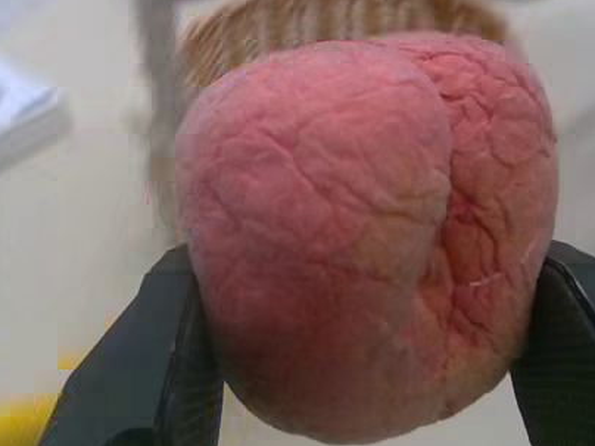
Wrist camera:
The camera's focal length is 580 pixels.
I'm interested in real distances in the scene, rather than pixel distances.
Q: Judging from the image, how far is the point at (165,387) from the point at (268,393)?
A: 1.8 centimeters.
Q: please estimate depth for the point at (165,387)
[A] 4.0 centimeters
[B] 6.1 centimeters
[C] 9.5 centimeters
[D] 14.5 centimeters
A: B
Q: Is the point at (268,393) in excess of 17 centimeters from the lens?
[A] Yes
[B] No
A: B
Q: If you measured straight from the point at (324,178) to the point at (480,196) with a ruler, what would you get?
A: 2.1 centimeters.
